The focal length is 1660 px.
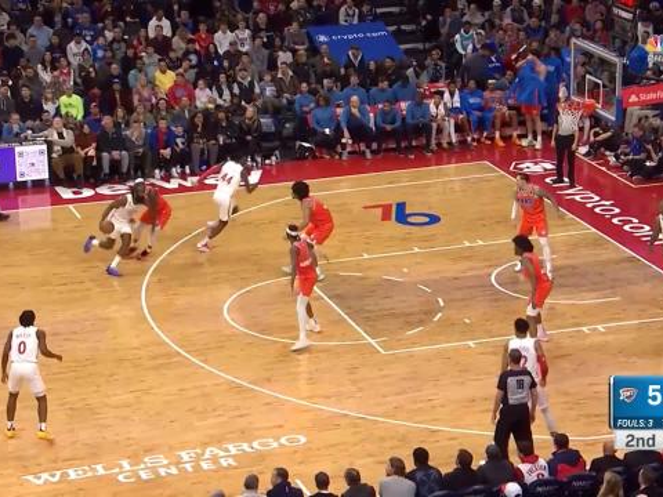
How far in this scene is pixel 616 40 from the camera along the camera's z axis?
1390 inches

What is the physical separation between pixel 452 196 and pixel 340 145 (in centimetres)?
372

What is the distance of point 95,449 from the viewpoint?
1962 cm

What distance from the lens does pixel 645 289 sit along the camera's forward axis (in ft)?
80.9

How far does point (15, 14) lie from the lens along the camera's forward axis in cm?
3425

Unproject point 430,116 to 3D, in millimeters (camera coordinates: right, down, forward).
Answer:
(1944, -2597, 32564)

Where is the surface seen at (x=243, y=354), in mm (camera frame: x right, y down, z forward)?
(-1189, 1432, 22463)

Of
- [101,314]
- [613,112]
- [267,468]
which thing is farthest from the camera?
[613,112]

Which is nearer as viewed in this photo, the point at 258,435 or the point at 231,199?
the point at 258,435

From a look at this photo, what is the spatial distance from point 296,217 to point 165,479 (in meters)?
10.2

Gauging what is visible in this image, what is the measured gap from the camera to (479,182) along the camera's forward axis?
100 ft

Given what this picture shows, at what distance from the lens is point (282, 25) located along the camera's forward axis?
35713 mm

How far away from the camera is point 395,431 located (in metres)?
20.0

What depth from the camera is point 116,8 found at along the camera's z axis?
1372 inches

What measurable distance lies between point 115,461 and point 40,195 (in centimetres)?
1158

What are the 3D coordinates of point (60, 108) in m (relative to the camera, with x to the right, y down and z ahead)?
(-5.13, -2.65, 31.41)

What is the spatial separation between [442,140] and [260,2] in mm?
5756

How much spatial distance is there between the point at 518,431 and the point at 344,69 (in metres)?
16.7

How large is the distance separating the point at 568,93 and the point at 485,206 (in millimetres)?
5331

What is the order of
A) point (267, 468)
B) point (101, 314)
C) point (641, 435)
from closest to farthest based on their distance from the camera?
point (641, 435)
point (267, 468)
point (101, 314)

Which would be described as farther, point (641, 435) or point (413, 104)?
point (413, 104)

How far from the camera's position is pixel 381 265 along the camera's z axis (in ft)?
85.1

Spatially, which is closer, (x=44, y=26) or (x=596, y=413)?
(x=596, y=413)
